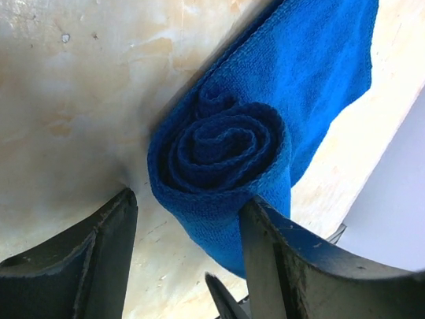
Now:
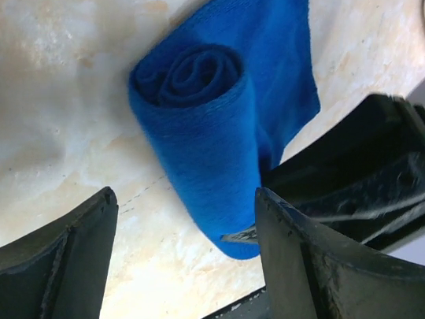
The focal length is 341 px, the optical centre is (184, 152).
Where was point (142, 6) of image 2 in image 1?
[140, 49]
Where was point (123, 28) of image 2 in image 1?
[113, 80]
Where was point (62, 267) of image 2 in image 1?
on the gripper
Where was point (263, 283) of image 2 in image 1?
[245, 294]
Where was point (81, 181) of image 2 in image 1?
hidden
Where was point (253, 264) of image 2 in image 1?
[238, 281]
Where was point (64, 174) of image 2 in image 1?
hidden
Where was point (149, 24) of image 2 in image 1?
[147, 70]
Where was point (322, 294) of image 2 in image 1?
on the gripper
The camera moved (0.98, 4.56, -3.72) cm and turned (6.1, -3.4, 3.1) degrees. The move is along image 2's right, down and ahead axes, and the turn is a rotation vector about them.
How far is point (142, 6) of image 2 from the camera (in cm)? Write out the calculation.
In image 1: (140, 49)
Lens distortion: small
With the camera's turn undone = (140, 49) rotated by (-6.1, 3.4, -3.1) degrees = (157, 90)
Parallax in y = 90 - 6 = 84 px
Pixels from centre = 90 - 152 = -62 px
Depth = (focal length * move down - pixels from centre * move ahead) / parallax = (341 * 4.56 - (-62) * (-3.72)) / 84 = (1554.96 - 230.64) / 84 = 1324.32 / 84 = 15.8 cm
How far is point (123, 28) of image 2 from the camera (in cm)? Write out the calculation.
In image 1: (113, 80)
Lens distortion: small
With the camera's turn undone = (113, 80) rotated by (-6.1, 3.4, -3.1) degrees = (132, 121)
Parallax in y = 121 - 28 = 93 px
Pixels from centre = 121 - 152 = -31 px
Depth = (focal length * move down - pixels from centre * move ahead) / parallax = (341 * 4.56 - (-31) * (-3.72)) / 93 = (1554.96 - 115.32) / 93 = 1439.64 / 93 = 15.5 cm
